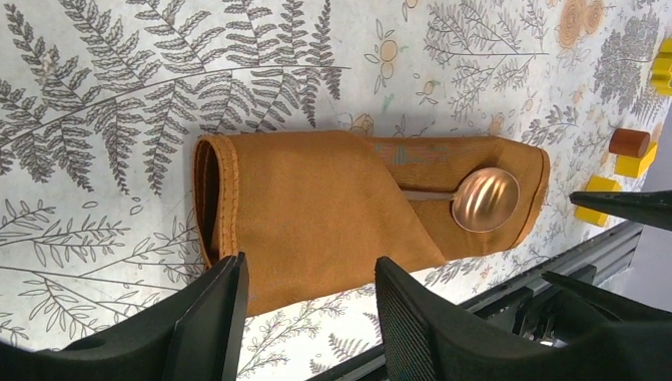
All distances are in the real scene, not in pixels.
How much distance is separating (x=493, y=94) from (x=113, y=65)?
0.825ft

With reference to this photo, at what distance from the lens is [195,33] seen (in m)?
0.162

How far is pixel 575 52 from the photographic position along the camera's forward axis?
0.379 meters

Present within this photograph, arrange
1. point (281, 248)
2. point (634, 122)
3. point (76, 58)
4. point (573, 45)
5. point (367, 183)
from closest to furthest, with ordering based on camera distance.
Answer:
point (76, 58) < point (281, 248) < point (367, 183) < point (573, 45) < point (634, 122)

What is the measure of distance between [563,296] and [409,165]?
36.6cm

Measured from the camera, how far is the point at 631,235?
2.286ft

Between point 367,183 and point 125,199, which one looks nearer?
point 125,199

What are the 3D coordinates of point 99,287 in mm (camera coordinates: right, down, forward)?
(-93, 38, 163)

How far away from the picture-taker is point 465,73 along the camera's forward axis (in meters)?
0.282

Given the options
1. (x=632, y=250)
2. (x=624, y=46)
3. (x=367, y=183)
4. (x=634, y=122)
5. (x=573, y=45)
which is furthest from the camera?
(x=632, y=250)

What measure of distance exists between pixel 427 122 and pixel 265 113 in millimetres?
118

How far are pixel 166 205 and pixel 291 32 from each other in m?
0.091

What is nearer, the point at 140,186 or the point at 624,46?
the point at 140,186

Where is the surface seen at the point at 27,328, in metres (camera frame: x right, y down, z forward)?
(-0.113, 0.050, 0.149)

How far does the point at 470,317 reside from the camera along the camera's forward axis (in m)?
0.091

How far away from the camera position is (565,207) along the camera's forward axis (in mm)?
471

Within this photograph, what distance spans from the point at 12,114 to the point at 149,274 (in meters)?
0.078

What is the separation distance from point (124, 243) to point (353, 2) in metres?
0.149

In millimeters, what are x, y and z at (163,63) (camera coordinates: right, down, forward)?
(-64, -47, 157)

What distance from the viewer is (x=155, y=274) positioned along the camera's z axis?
0.177 meters

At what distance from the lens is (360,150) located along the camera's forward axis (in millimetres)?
211

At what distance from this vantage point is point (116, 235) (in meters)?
0.162

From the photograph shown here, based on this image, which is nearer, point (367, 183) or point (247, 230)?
point (247, 230)
